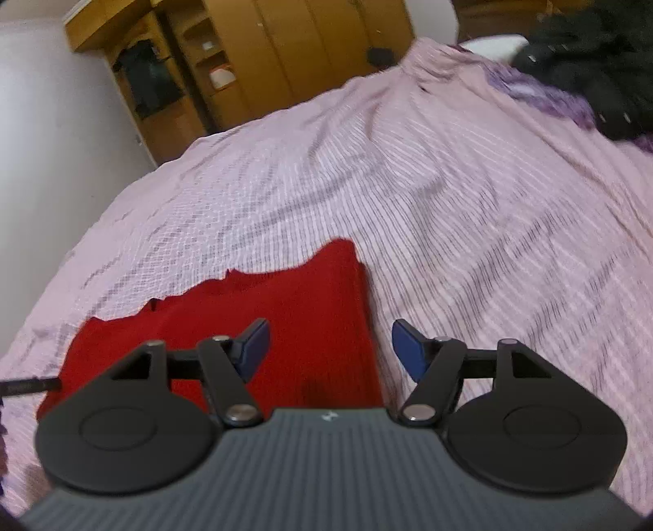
Between the point at (x=219, y=376) and the point at (x=464, y=234), how much farther out is the latter? Reply in plain English.

How much farther the point at (x=464, y=234) is than the point at (x=219, y=376) from the camera: 9.2 inches.

Which one is farther, camera-wise: the point at (x=165, y=447) or the point at (x=577, y=369)? Reply in plain English.

As for the point at (x=165, y=447) and the point at (x=577, y=369), the farther away is the point at (x=577, y=369).

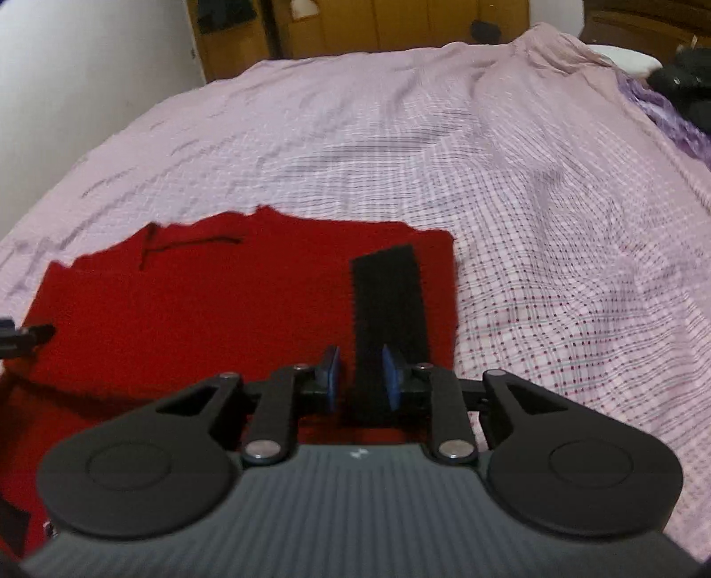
Between the point at (x=486, y=202) and the point at (x=451, y=40), how much farther out is the latter? Reply in plain English.

How much farther the point at (x=451, y=40) is than the point at (x=486, y=202) from the camera: 66.3 inches.

Which one is farther, camera-wise: the point at (x=448, y=18) or the point at (x=253, y=144)? Reply in plain English.

As for the point at (x=448, y=18) and the point at (x=253, y=144), the farther away is the point at (x=448, y=18).

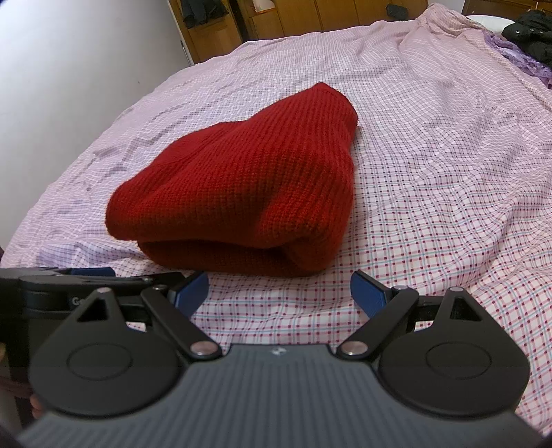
Which one is farther, camera-wise: the point at (x=237, y=337) or the point at (x=265, y=19)? Reply in plain English.

As for the point at (x=237, y=337) and the point at (x=265, y=19), the farther away is the point at (x=265, y=19).

